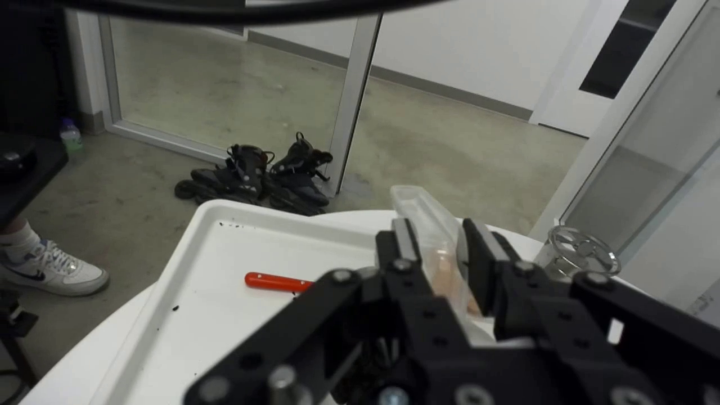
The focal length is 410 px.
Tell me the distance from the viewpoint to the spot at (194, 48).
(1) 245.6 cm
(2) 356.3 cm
(1) 245.6 cm
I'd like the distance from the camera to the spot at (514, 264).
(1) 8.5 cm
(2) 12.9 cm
(2) 12.9 cm
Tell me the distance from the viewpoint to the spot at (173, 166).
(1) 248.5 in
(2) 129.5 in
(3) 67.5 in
(3) 67.5 in
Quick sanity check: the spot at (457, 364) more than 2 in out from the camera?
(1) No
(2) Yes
(2) Yes
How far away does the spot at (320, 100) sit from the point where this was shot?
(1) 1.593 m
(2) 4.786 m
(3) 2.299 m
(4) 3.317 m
(3) 2.299 m
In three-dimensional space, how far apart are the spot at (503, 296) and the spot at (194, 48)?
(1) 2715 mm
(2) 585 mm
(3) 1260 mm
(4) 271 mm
(1) 2715 mm
